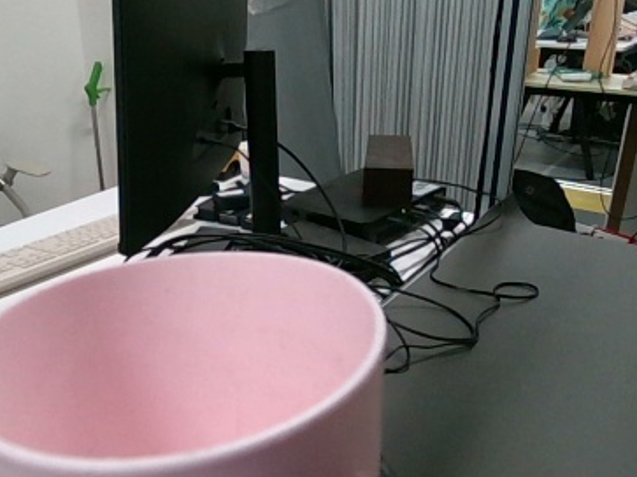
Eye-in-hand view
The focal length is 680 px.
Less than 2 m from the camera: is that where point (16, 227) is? Yep.
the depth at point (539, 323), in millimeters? It's roughly 890 mm from the lens.
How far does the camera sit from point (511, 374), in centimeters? It's about 77.9 cm away.
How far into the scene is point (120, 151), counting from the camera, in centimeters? Somewhere near 66.9 cm.
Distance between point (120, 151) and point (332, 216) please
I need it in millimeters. Close to 479 mm.
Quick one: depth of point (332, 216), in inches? The depth is 42.9 in.
